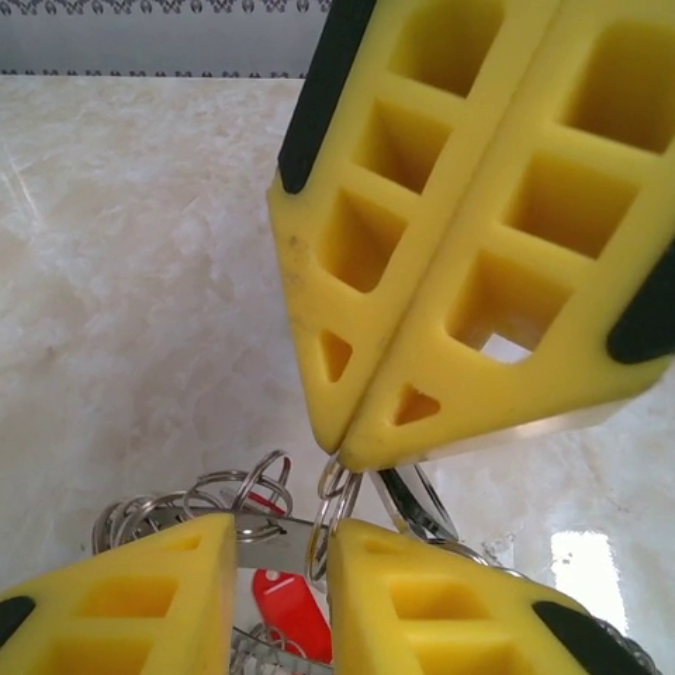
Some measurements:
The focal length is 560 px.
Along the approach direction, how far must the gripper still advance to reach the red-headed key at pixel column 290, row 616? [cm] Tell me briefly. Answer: 8 cm or so.
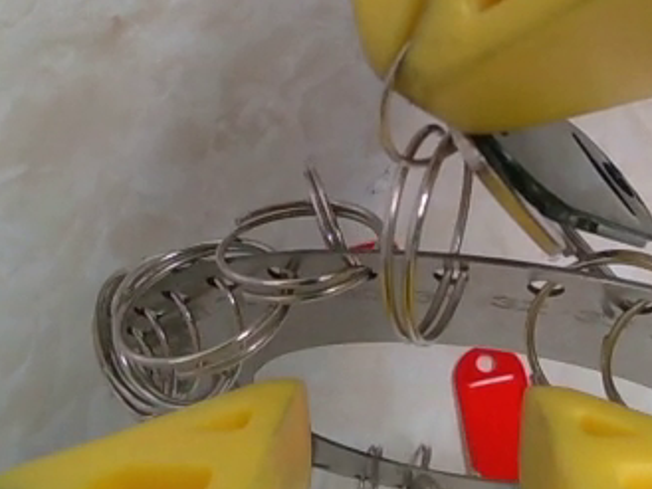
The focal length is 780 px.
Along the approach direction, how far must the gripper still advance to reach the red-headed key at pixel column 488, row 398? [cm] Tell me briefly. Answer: 11 cm or so.
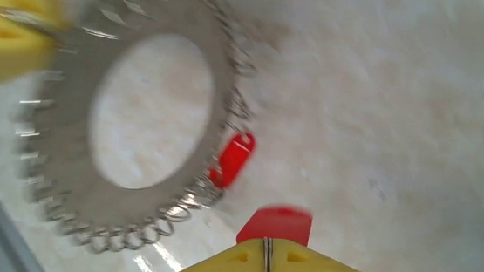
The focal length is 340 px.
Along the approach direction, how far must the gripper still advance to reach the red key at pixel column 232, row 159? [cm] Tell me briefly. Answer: 16 cm or so.
